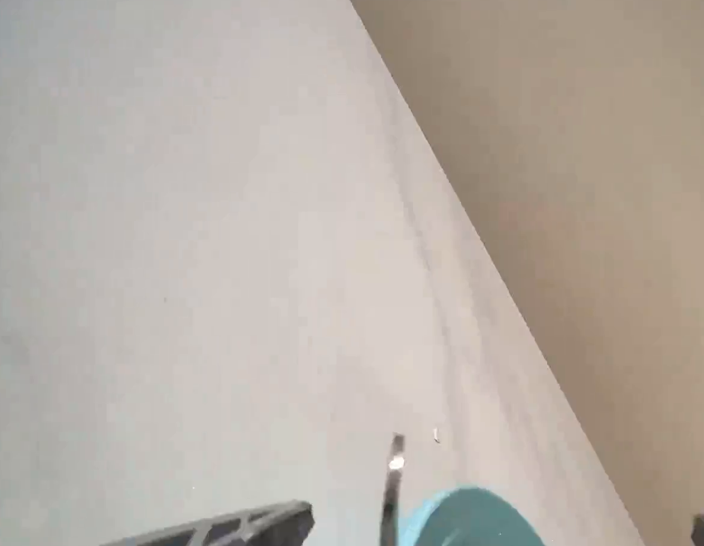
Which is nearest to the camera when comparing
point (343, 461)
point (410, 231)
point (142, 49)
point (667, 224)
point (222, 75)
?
point (343, 461)

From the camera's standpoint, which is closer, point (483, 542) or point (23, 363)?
point (23, 363)

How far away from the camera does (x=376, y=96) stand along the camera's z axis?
0.646 meters

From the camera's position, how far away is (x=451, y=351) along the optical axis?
0.442 meters

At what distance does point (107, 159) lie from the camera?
0.213 meters

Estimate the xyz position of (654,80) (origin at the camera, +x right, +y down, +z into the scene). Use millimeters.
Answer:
(427, -294, 796)

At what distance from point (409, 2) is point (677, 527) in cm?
112.0

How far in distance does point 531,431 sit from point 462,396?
17.7cm

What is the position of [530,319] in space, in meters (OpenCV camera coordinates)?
(0.297, 0.074, 0.967)

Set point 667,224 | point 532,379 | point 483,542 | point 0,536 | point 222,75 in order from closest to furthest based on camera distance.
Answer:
1. point 0,536
2. point 483,542
3. point 222,75
4. point 532,379
5. point 667,224

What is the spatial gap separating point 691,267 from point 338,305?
0.786 metres

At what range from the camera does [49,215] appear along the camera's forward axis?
0.586ft

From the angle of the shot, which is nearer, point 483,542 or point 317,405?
point 483,542

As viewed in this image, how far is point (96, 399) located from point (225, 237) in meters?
0.108

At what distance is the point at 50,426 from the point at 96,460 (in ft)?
0.045

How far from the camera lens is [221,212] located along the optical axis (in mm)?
262

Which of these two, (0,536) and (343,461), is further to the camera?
(343,461)

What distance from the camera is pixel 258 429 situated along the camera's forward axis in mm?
207

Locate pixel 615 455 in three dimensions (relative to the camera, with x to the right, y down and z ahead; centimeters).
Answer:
(49.7, 35.0, 102.2)

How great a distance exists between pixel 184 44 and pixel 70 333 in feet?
0.638

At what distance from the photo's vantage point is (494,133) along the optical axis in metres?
0.880

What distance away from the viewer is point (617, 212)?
2.854ft

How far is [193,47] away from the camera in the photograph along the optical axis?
1.029 ft
